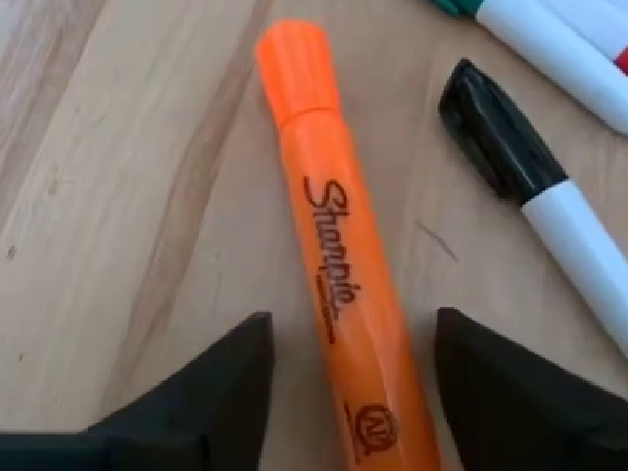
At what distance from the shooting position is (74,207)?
87 millimetres

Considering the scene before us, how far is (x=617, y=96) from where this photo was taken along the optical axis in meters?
0.103

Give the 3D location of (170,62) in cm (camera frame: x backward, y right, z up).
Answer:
(-10.4, -3.0, 3.6)

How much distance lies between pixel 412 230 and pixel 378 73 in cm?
3.2

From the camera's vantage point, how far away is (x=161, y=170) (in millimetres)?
88

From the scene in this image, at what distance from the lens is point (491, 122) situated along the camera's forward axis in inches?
3.42

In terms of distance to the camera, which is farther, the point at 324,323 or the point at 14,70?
the point at 14,70

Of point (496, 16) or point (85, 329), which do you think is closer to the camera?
point (85, 329)

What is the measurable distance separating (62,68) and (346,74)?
5.9 cm

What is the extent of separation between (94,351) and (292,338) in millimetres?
33

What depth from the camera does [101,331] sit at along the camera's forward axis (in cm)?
8.3

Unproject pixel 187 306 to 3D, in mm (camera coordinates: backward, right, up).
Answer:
(-84, -22, -12)

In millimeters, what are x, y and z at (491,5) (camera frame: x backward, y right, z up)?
(-103, 36, 47)

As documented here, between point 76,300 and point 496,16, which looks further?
point 496,16

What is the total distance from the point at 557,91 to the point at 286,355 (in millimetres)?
80

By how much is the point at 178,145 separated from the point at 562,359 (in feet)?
0.269

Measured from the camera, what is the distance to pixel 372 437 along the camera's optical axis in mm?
73

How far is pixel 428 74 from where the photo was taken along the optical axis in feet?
0.318

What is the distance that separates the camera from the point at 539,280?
0.323 ft

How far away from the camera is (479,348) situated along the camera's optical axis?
0.248 ft
